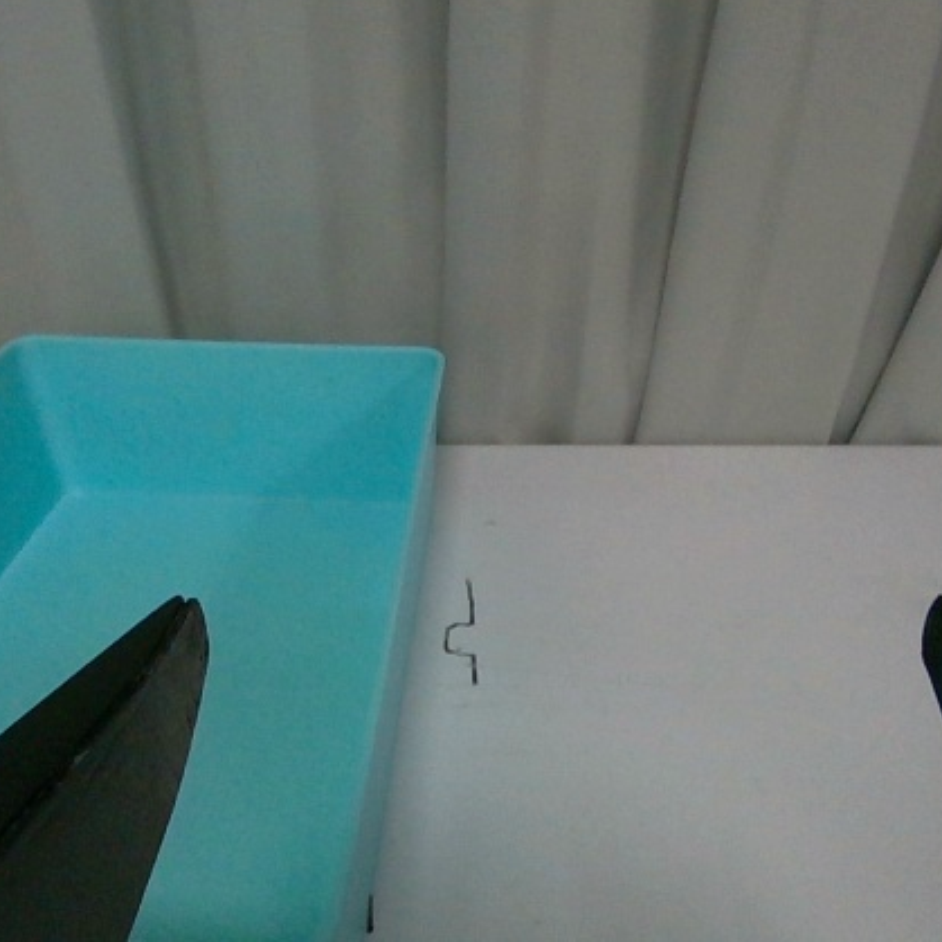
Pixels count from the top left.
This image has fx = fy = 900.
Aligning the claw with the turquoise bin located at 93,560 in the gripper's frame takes 0.215 m left and 0.244 m down.
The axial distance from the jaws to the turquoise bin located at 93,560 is 0.306 m.
